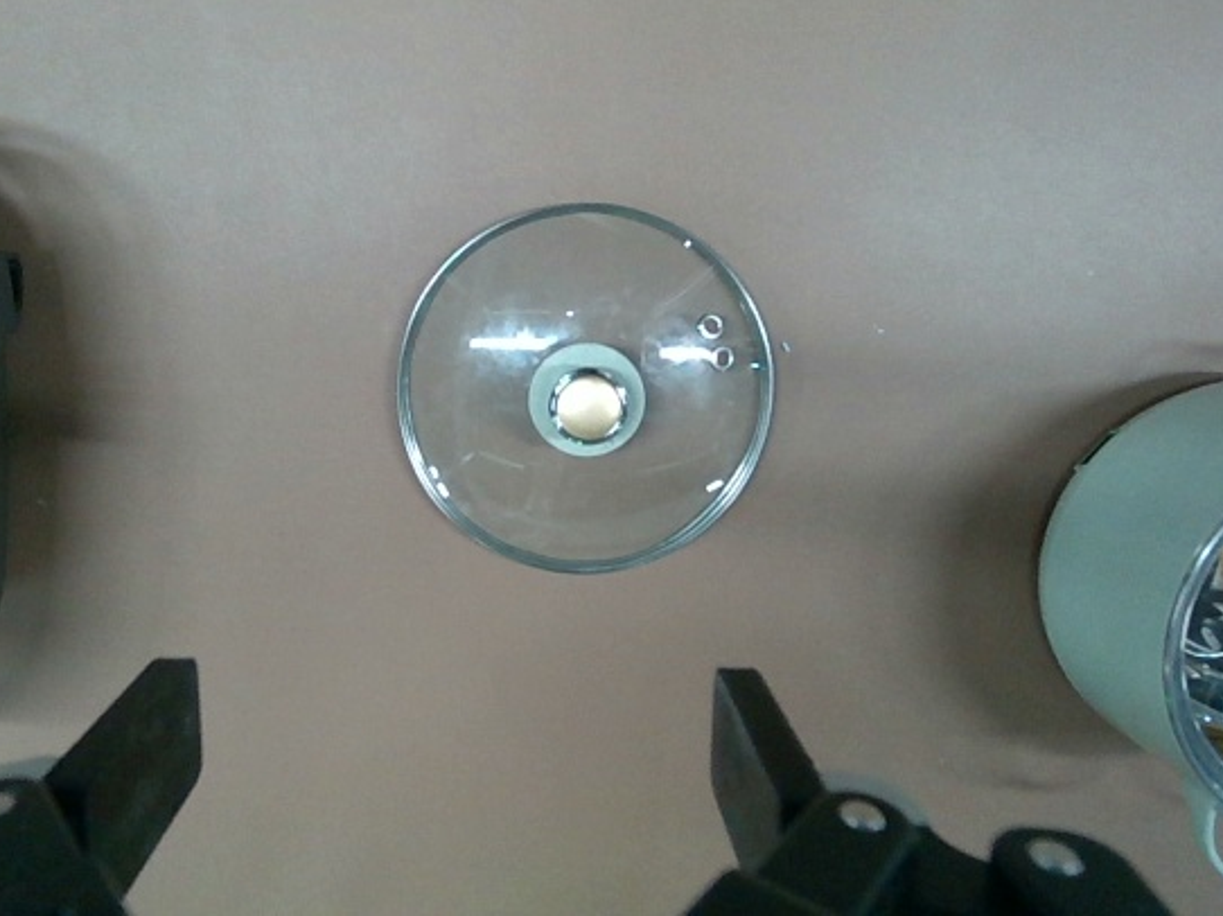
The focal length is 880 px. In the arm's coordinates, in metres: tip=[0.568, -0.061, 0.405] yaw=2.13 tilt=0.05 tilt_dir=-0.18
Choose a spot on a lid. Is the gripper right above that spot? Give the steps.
Lid: at (587, 375)
Spot straight below the gripper: (518, 402)
Offset right in the picture: about 0.042 m
Offset up in the picture: about 0.023 m
Picture right, in the arm's axes = (cos(yaw), sin(yaw)) = (cos(2.13), sin(2.13)) = (-0.531, 0.848)
Picture up, in the arm's axes = (-sin(yaw), cos(yaw)) = (-0.848, -0.531)
Move = offset right * picture right + offset up * picture up = 0.042 * (-0.531, 0.848) + 0.023 * (-0.848, -0.531) = (-0.042, 0.023) m
Goal = tip + move = (0.568, -0.061) + (-0.042, 0.023) = (0.526, -0.038) m
Length of the move = sqrt((-0.042)^2 + 0.023^2) = 0.048 m
Lined up (within 0.02 m)? 0.048 >= 0.02, so no
